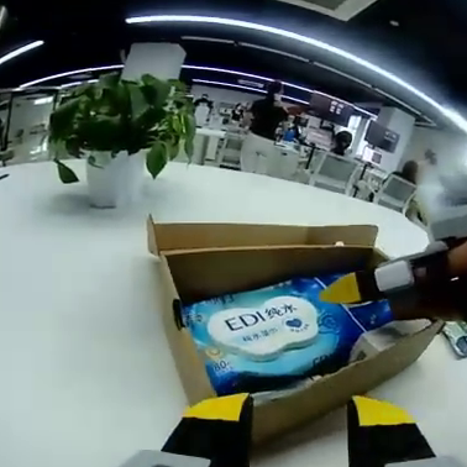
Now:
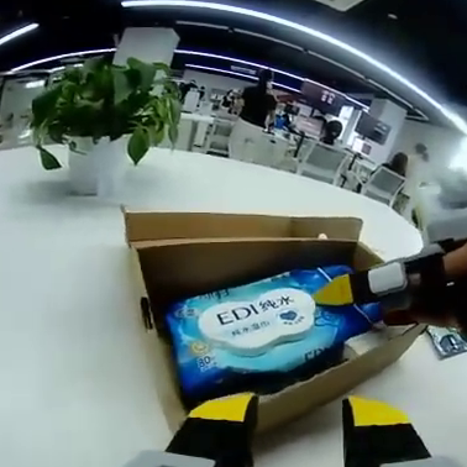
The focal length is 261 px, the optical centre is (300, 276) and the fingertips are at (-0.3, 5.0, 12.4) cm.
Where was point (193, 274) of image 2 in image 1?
[219, 280]
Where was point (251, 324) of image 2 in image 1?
[260, 330]
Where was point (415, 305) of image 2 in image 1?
[421, 302]
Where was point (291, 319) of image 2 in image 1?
[296, 326]
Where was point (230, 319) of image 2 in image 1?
[239, 325]
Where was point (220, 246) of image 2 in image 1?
[245, 253]
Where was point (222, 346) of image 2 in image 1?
[236, 351]
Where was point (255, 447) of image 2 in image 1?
[262, 448]
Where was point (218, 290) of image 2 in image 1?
[222, 297]
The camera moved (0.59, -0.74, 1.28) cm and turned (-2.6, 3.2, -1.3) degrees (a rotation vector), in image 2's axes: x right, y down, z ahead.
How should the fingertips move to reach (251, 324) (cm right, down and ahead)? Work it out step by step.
In image 1: (260, 330)
Lens distortion: small
With the camera's turn undone = (260, 330) rotated by (2.6, -3.2, 1.3) degrees = (244, 317)
Parallax in x = 244 − 251 = -7 px, too small to triangulate
Depth by eye ≈ 21.4 cm
Right of the camera ≈ -4.1 cm
Down from the camera ≈ 4.1 cm
Offset = (right, down, depth) − fingertips = (-4.1, 4.1, 21.4) − (-0.3, 5.0, 12.4) = (-3.8, -0.9, 9.0) cm
Would closing now pinch that exact spot? no
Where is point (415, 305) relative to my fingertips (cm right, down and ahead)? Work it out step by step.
In image 1: (421, 302)
Lens distortion: too large to triangulate
Depth by eye ≈ 21.4 cm
Right of the camera ≈ 10.2 cm
Down from the camera ≈ 2.6 cm
Offset = (right, down, depth) − fingertips = (10.2, 2.6, 21.4) − (-0.3, 5.0, 12.4) = (10.5, -2.4, 9.0) cm
Would closing now pinch that exact spot? no
